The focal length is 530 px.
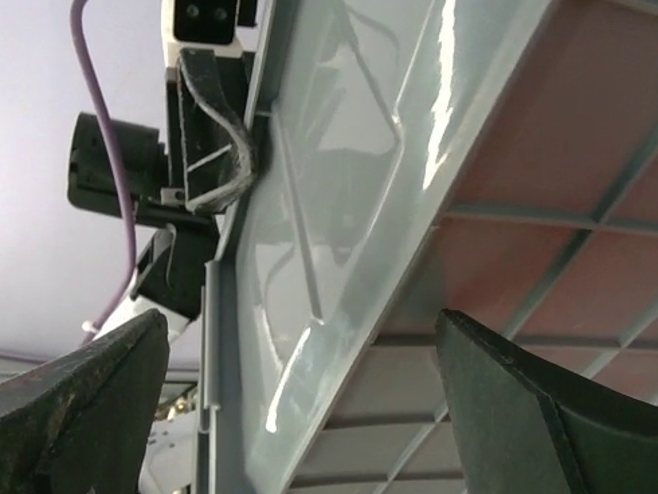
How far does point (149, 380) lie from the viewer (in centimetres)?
12.8

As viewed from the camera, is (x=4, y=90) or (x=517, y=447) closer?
(x=517, y=447)

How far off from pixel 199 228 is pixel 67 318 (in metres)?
0.514

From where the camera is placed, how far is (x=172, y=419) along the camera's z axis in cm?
52.7

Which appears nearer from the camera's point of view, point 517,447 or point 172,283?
point 517,447

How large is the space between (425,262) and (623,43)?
6.5 cm

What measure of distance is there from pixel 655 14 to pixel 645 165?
0.130ft

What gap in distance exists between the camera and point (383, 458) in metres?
0.209

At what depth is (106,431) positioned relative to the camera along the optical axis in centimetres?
10.0

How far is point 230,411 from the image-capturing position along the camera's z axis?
287 mm

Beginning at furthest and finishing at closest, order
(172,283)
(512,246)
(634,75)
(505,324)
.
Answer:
(172,283) → (505,324) → (512,246) → (634,75)

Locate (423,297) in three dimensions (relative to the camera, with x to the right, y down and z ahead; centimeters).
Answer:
(2.6, 1.4, 14.7)

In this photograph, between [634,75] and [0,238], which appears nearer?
[634,75]

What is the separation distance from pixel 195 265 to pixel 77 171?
11.0 centimetres

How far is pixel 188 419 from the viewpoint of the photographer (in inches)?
20.65

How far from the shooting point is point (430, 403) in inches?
7.37

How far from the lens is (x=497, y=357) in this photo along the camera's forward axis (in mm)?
104

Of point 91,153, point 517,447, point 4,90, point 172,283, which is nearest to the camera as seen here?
point 517,447

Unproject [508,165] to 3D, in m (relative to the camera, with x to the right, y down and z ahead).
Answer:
(0.042, -0.019, 0.125)

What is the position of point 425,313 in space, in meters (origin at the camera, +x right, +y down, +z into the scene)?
(0.028, 0.019, 0.152)

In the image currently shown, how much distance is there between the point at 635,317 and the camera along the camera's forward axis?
0.172 m

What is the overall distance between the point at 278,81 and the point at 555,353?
0.616ft

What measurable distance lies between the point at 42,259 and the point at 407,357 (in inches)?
28.41
